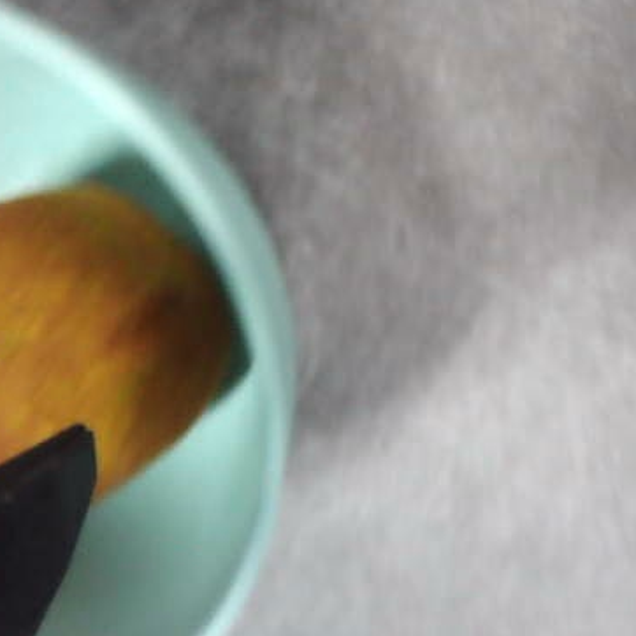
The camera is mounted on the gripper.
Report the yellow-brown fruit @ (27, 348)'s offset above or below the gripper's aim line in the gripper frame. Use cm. up: 1.4 centimetres
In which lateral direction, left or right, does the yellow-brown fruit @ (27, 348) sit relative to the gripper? left
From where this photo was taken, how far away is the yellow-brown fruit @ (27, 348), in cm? 12.4 centimetres
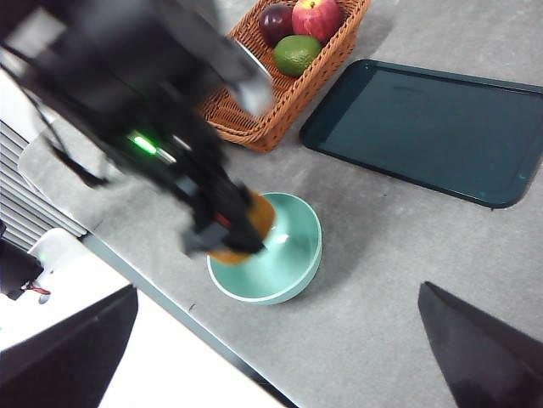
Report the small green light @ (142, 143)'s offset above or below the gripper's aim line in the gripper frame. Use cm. up: 2.1 centimetres
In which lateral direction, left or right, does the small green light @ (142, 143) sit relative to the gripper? left
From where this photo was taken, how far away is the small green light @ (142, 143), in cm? 23.7 centimetres
